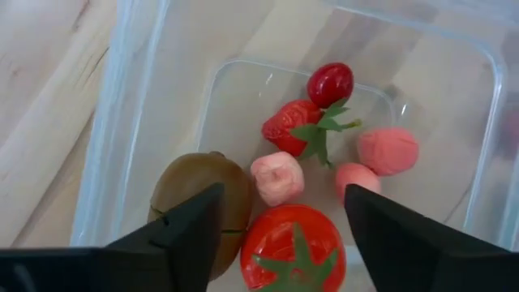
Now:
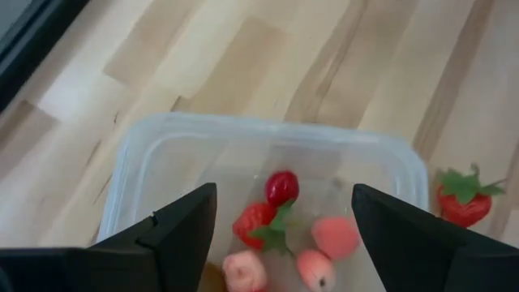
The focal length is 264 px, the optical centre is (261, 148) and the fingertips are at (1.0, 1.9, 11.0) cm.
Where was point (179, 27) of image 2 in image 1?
out of view
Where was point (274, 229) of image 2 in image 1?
[323, 129]
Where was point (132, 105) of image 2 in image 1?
out of view
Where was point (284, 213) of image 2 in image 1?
[334, 113]
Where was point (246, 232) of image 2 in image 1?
[284, 131]
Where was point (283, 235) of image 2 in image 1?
[324, 142]
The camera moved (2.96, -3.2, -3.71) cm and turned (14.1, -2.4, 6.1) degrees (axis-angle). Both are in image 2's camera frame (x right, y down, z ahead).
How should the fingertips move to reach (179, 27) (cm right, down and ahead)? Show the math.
Same point in image 1: out of view, so can't triangulate
Estimated depth ≈ 24.0 cm
Right of the camera ≈ -7.6 cm
Down from the camera ≈ -11.2 cm
From the fingertips = (right, down, depth) - fingertips = (-7.6, -11.2, 24.0) - (1.0, 1.9, 11.0) = (-8.6, -13.1, 13.0) cm
If I closed now, would that point be between the fingertips? no
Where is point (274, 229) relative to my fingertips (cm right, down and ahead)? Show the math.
Same point in image 1: (323, 129)
Lens distortion: small
Corrected for the turn = (323, 129) rotated by (-14.1, 2.4, -6.1) degrees = (337, 187)
Parallax in x = 337 - 274 = 63 px
Pixels from centre = 337 - 261 = 76 px
Depth = (focal length · move right - pixels from centre · move ahead) / parallax = (264 · 2.96 - 76 · (-3.71)) / 63 = (781.44 - (-281.96)) / 63 = 1063.4 / 63 = 16.9 cm
Right of the camera = (x - centre x) · depth / focal length = (274 - 261) · 16.9 / 264 = 0.8 cm
Down from the camera = (y - centre y) · depth / focal length = (229 - 148) · 16.9 / 264 = 5.2 cm
From the fingertips = (right, down, depth) - fingertips = (0.8, 5.2, 16.9) - (1.0, 1.9, 11.0) = (-0.2, 3.3, 5.9) cm
If I closed now, would that point be between the fingertips? no
